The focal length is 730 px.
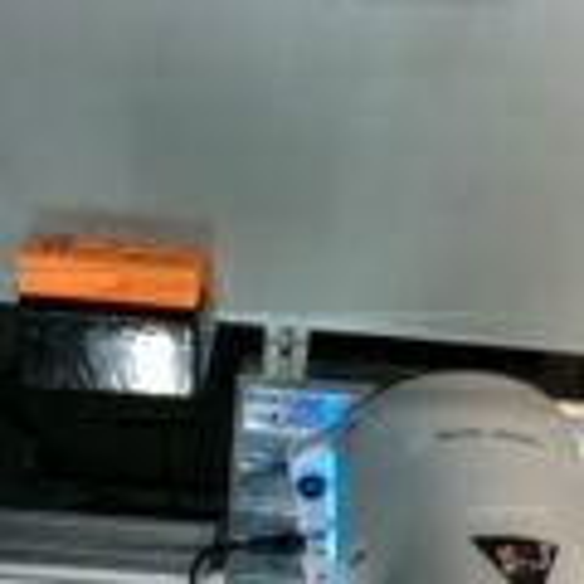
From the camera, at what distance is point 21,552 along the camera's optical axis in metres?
0.504

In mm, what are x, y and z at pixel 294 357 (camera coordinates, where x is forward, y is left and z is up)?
(409, 12, -24)

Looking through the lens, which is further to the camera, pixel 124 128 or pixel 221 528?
pixel 221 528

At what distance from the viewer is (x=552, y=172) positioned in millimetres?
228

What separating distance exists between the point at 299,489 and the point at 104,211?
9.10 inches

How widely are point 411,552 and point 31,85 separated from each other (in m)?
0.233

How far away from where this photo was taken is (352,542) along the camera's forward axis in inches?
13.70

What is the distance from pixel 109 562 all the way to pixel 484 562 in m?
0.301

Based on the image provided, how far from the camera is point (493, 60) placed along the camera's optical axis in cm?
21.2

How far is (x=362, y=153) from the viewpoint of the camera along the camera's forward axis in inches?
8.86

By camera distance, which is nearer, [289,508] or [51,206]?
[51,206]

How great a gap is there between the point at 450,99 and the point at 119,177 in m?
0.103

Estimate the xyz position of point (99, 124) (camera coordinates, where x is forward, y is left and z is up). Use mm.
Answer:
(221, 64, 57)

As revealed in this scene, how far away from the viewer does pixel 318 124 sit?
22.1cm

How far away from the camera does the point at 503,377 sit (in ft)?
1.285

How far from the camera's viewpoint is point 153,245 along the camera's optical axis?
0.788ft

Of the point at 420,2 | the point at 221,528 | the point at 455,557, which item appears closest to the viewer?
the point at 420,2

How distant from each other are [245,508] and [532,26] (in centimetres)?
31.8

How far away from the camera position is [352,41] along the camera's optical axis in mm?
210

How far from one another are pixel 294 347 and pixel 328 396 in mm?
33

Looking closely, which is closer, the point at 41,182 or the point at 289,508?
the point at 41,182

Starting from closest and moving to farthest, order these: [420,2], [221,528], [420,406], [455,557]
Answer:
[420,2]
[455,557]
[420,406]
[221,528]

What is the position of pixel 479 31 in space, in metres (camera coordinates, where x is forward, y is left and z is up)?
(0.209, -0.046, 0.080)
